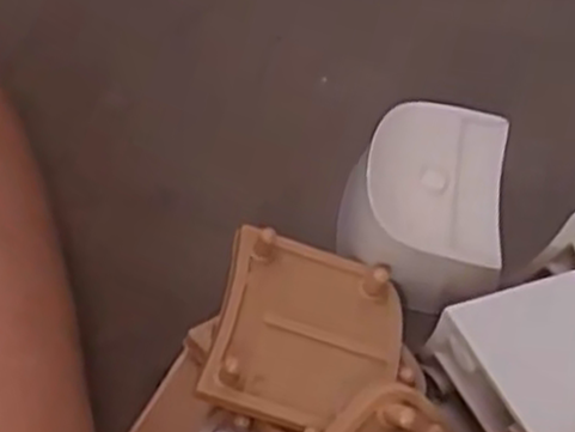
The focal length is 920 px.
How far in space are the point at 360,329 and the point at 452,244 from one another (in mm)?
34

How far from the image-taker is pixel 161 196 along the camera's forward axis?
316mm

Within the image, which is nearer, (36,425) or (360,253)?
(36,425)

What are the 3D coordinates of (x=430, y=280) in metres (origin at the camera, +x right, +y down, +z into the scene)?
(0.040, 0.018, 0.263)

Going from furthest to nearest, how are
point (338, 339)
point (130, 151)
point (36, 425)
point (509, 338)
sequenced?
point (130, 151)
point (338, 339)
point (509, 338)
point (36, 425)

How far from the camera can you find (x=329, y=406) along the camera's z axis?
237 mm

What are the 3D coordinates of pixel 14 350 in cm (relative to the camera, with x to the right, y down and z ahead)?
(-5.8, 2.8, 19.1)

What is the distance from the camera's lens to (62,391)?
0.639 ft

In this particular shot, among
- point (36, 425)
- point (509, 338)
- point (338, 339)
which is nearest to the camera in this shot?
point (36, 425)

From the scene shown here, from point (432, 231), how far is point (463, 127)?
0.115 feet

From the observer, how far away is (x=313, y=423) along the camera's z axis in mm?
236

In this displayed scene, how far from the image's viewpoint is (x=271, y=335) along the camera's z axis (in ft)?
0.813

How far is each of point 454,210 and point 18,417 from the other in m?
0.132

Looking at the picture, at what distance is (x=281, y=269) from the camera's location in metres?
0.259

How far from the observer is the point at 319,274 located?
262mm

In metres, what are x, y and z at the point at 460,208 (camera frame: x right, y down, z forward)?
(0.048, -0.002, 0.257)

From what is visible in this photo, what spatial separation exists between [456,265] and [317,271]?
0.039 meters

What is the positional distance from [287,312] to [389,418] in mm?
42

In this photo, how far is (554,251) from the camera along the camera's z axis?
25.5 centimetres

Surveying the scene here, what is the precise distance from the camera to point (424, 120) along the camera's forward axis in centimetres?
26.5

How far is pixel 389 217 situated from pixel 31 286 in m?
0.098

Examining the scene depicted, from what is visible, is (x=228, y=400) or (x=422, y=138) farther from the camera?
(x=422, y=138)

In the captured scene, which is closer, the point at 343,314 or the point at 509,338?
the point at 509,338
